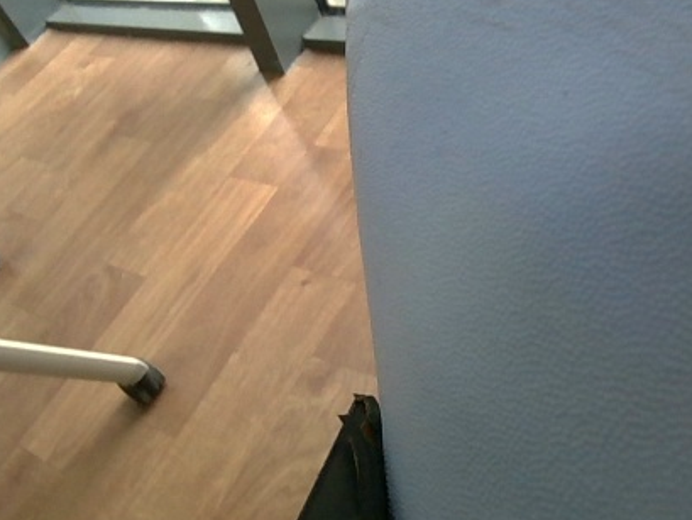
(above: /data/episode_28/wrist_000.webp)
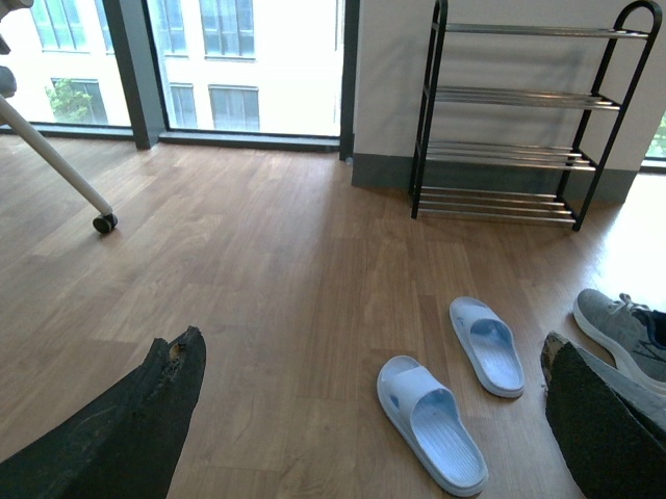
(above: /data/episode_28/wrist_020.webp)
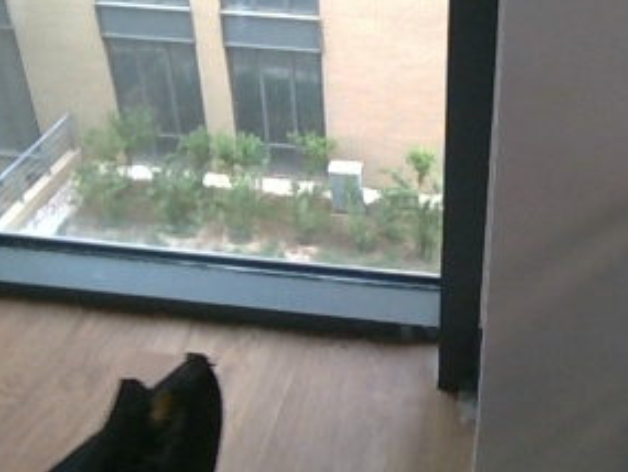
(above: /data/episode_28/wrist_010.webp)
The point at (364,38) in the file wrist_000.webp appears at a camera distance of 3.3 inches.
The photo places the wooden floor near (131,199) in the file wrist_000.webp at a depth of 49.9 inches.
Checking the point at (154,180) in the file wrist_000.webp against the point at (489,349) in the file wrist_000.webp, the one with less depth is the point at (489,349) in the file wrist_000.webp.
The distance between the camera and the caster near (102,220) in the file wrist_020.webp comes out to 44.6 inches.
